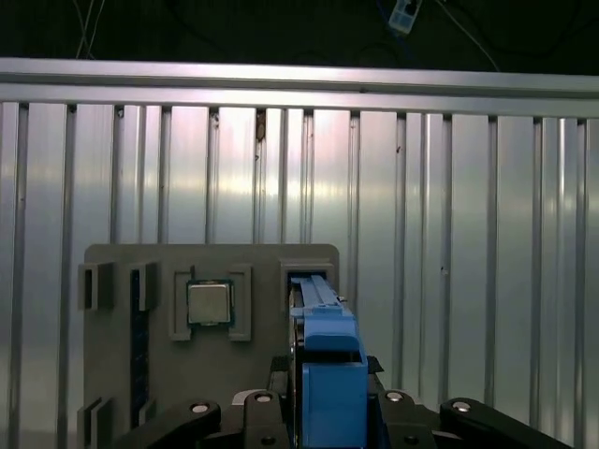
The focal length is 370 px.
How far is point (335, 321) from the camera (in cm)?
12.9
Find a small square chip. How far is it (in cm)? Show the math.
Position in the image: (211, 303)
Endpoints: (209, 281), (209, 325)
Size in pixels = 325 - 281 = 44 px
Physical size ≈ 3.4 cm
Distance from the camera = focal length × physical size / size in pixels = 370 × 3.4 / 44 = 28.6 cm
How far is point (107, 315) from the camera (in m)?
0.30
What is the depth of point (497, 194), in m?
0.32
